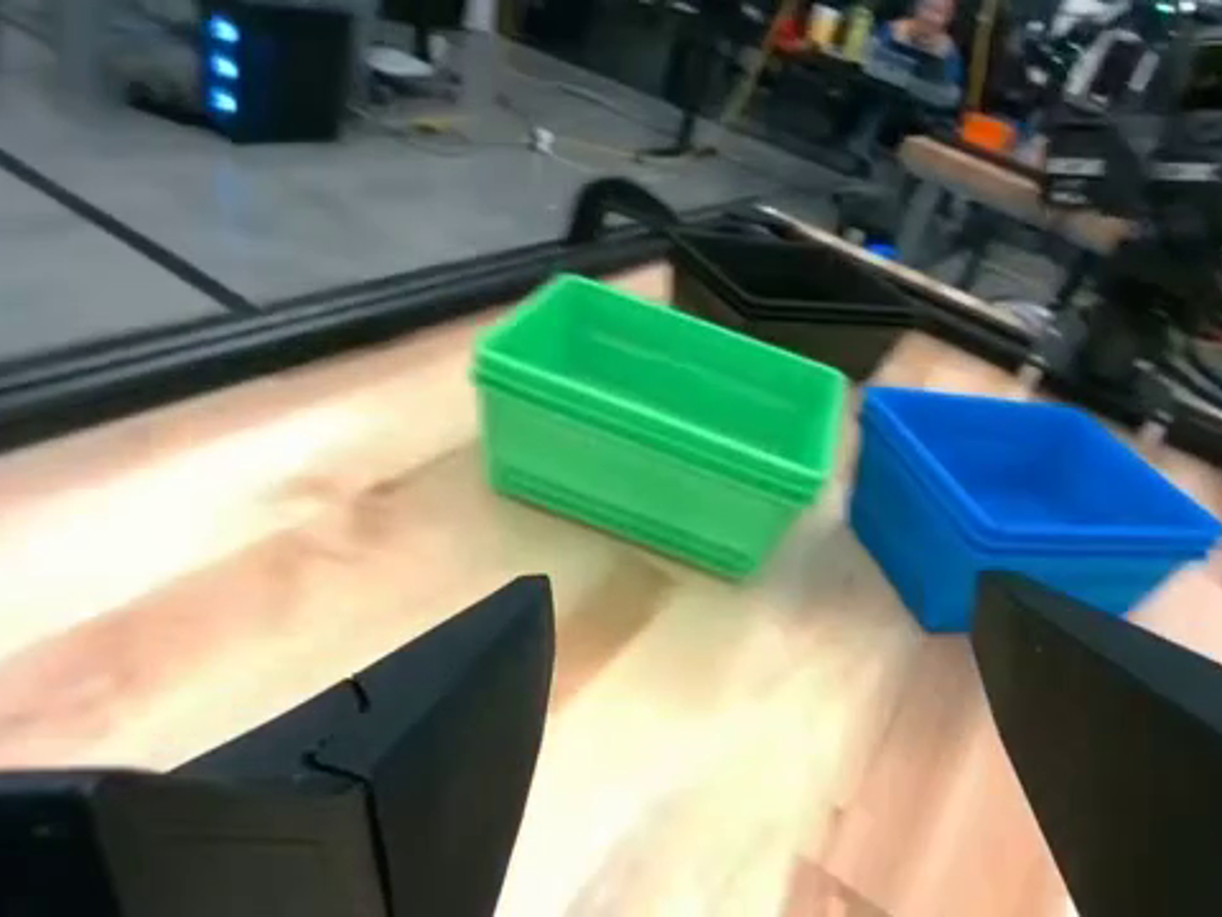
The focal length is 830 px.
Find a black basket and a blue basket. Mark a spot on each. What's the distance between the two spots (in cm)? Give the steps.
Black basket: at (772, 306), depth ≈ 50.2 cm
Blue basket: at (999, 482), depth ≈ 45.7 cm
Gap in the image plane ≈ 16.1 cm
Depth gap = 50.2 − 45.7 = 4.5 cm
Total distance = √(gap in the image plane² + depth gap²) = √(16.1² + 4.5²) = 16.7 cm
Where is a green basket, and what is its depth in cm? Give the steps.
Pixel: (660, 421)
Edges: (477, 361), (821, 487)
Apparent span = √((821 − 477)² + (487 − 361)²) = 366 px
Physical span ≈ 14.7 cm
Depth = focal length × physical span ÷ apparent span = 830 × 14.7 ÷ 366 = 33.3 cm
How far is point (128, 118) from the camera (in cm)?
294.0
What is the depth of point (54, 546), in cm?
27.9
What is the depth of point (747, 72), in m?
4.79
